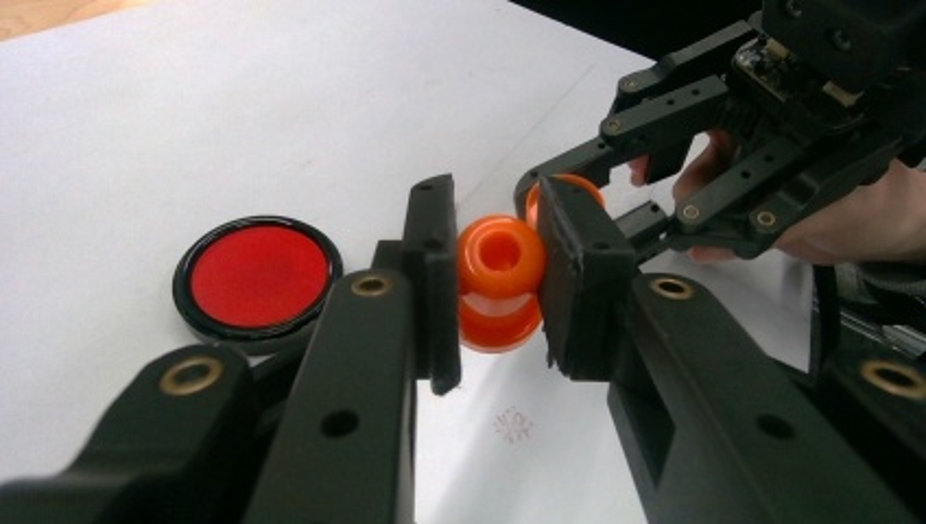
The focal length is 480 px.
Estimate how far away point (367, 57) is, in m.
0.359
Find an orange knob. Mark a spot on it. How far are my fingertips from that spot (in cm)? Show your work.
Where the fingertips would meet: at (483, 241), depth ≈ 10.8 cm
Orange knob: at (499, 245), depth ≈ 10.3 cm
Ahead = object depth − fingertip depth = 10.3 − 10.8 = -0.5 cm
Right of the fingertips ≈ 0.3 cm
Down from the fingertips ≈ 0.1 cm
Straight-line distance = √(ahead² + right² + down²) = √((-0.5)² + 0.3² + 0.1²) = 0.6 cm
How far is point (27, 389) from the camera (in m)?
0.168
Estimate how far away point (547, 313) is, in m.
0.098
